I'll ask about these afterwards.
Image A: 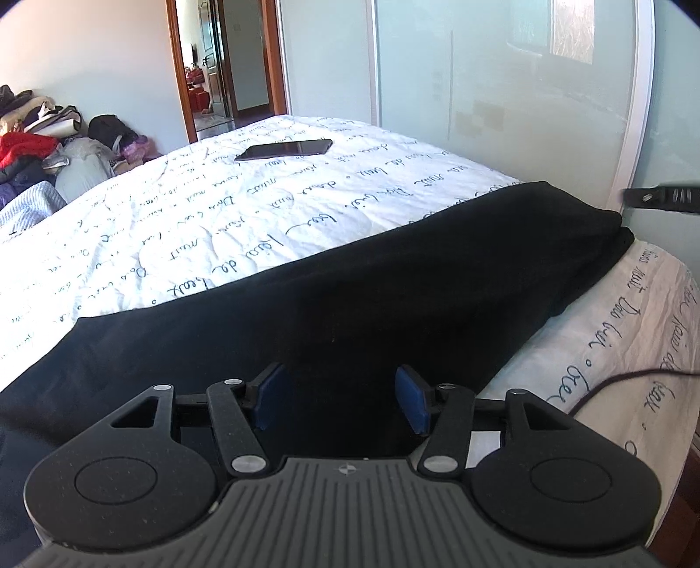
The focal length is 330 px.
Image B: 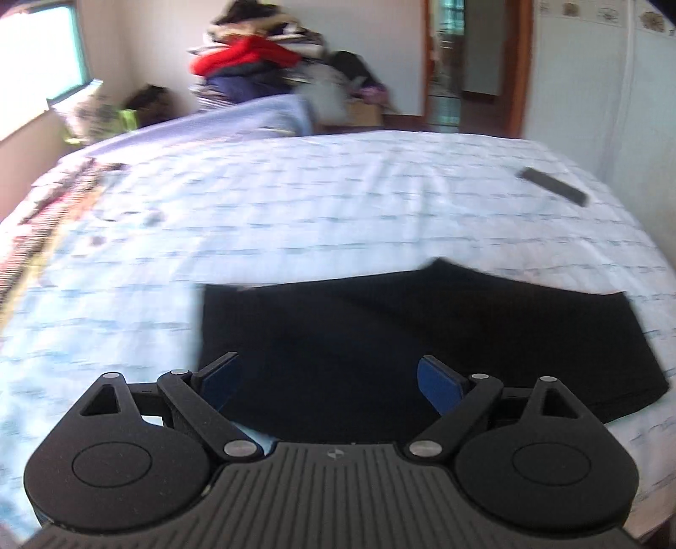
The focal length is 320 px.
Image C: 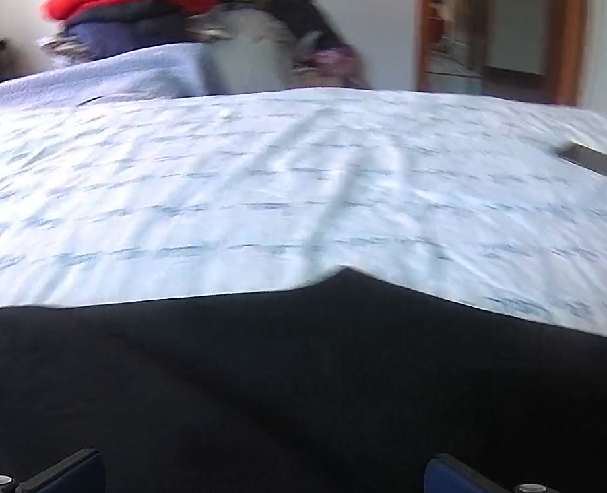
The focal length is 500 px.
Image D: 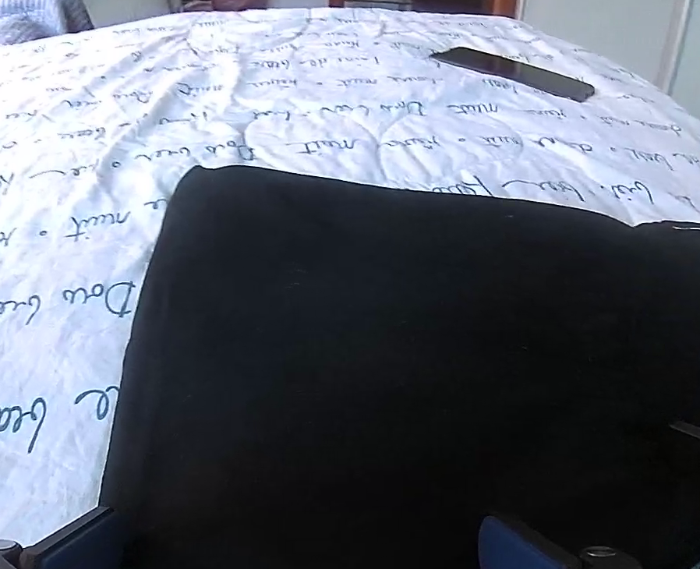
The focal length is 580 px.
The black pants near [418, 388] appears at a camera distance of nineteen centimetres.
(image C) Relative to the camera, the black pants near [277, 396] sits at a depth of twenty-two centimetres.
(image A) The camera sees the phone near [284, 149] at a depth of fifty centimetres.
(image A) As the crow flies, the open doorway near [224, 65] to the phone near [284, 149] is three hundred ninety-five centimetres.
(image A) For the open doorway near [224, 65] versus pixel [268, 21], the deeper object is the open doorway near [224, 65].
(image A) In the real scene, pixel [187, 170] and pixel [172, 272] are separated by thirty-one centimetres, point to point.
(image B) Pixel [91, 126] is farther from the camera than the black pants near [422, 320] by one hundred twenty-two centimetres.
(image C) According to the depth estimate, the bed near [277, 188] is forty-two centimetres from the camera.
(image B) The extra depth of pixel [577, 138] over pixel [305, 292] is fifty-three centimetres.
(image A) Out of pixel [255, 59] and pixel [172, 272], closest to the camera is pixel [172, 272].
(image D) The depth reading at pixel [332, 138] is thirty-eight centimetres.
